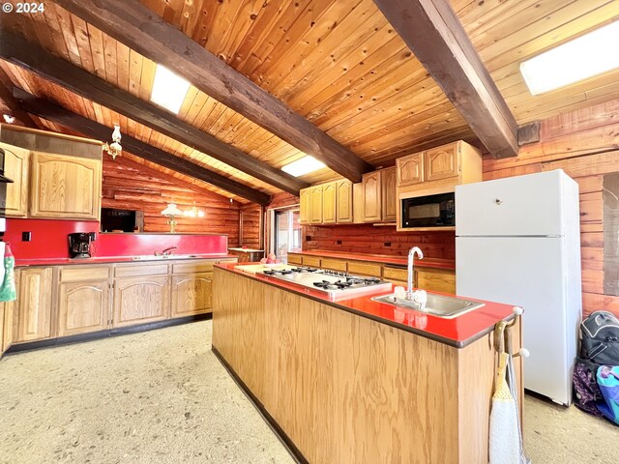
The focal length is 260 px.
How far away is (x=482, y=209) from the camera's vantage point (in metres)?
2.26

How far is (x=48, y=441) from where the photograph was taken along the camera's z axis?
161 centimetres

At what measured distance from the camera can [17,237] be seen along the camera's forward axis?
3.05m

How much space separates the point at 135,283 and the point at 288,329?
2.76 meters

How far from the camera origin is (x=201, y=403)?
6.46ft

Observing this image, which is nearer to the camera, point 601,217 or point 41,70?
point 601,217

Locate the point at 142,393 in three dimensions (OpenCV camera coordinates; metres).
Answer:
(-1.33, 1.29, 2.08)

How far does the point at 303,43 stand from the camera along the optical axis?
214cm

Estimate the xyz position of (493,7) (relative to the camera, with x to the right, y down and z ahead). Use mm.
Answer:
(1143, -1395, 1619)

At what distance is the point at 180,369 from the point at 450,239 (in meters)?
3.28

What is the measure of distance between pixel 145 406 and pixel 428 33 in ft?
10.6

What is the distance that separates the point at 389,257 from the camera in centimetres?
383

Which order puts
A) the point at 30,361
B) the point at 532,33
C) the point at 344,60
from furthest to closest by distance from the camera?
1. the point at 30,361
2. the point at 344,60
3. the point at 532,33

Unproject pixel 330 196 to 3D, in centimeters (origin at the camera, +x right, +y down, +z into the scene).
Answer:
(36, -61, 452)

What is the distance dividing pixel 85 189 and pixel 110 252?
0.90 m

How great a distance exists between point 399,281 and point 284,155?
270cm

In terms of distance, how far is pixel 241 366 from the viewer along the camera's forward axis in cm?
218

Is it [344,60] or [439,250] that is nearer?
[344,60]

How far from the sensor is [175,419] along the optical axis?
181cm

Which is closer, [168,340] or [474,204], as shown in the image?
[474,204]

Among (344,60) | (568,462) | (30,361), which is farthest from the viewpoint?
(30,361)

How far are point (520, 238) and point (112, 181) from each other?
813cm

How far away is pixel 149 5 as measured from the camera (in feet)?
6.91
